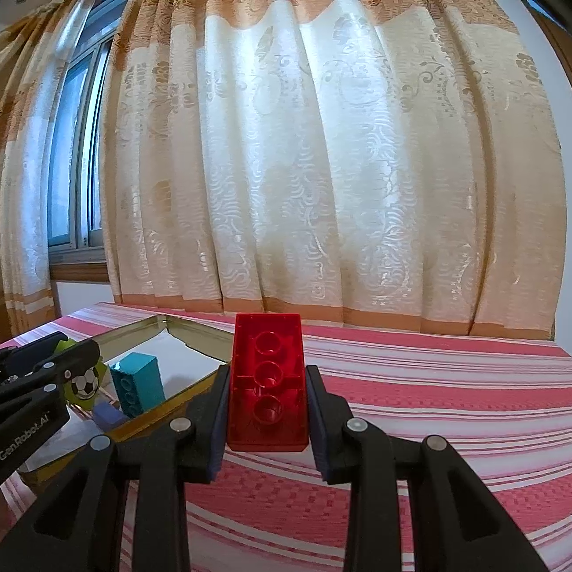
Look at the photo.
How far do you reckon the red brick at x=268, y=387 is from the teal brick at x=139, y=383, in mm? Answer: About 167 mm, straight-line.
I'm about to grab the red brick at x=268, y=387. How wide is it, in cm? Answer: 3.1 cm wide.
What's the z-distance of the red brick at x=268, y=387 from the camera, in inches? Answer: Maybe 4.0 in.
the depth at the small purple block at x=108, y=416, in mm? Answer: It's about 181 mm away.
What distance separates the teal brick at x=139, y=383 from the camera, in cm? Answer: Depth: 21.7 cm.
